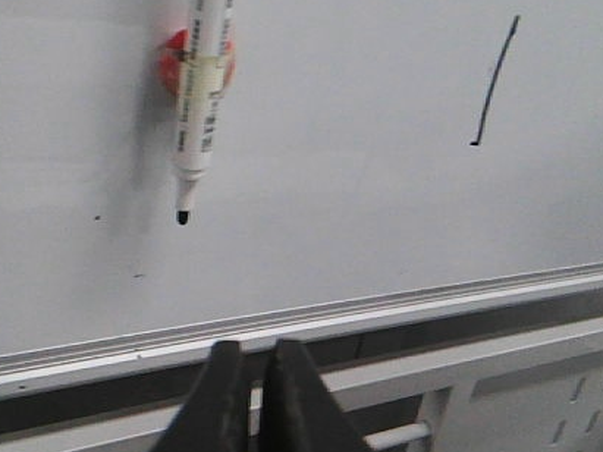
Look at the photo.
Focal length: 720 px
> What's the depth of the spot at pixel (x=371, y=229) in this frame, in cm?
Maybe 36 cm.
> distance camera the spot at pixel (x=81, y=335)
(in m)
Maybe 0.30 m.
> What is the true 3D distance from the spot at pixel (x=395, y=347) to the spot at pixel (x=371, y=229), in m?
0.10 m
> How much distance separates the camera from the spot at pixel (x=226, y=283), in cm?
About 33 cm.
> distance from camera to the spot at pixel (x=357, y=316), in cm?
Close to 38 cm.
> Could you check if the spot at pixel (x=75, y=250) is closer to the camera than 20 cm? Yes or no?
No
